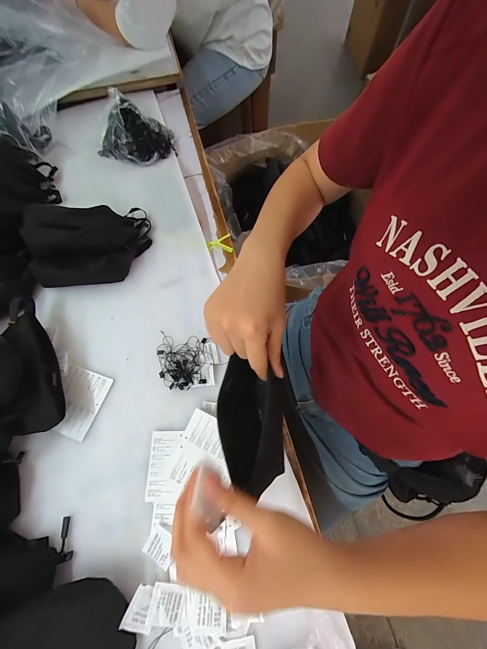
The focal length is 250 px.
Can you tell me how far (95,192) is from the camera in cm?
55.4

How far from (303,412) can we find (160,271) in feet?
1.203

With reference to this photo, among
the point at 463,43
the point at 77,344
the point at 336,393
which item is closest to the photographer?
the point at 463,43

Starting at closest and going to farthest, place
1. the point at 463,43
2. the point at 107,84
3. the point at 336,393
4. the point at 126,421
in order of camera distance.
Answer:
the point at 463,43 < the point at 336,393 < the point at 126,421 < the point at 107,84

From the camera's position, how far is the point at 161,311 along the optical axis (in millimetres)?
455

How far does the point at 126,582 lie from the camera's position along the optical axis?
0.317m

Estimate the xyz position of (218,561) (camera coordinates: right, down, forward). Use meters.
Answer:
(-0.017, 0.163, 0.170)

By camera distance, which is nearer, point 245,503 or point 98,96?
point 245,503

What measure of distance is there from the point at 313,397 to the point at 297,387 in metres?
0.051

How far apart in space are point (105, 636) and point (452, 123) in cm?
60.9

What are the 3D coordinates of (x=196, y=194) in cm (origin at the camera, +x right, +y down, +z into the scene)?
(-10.3, -28.4, 54.1)

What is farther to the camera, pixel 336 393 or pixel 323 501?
pixel 323 501

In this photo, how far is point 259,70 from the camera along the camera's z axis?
35.15 inches

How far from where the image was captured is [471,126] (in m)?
0.173

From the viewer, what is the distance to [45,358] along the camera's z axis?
1.309 feet

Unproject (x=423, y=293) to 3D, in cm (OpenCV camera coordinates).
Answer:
(15.8, -2.7, 21.8)

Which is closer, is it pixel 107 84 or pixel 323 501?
pixel 323 501

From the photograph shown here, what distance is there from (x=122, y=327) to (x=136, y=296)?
6.2 cm

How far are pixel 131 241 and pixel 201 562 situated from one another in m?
0.485

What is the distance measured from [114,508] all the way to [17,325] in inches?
12.70

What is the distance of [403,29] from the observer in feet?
5.686

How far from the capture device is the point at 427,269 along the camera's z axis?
213 millimetres

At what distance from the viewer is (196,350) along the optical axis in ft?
1.380
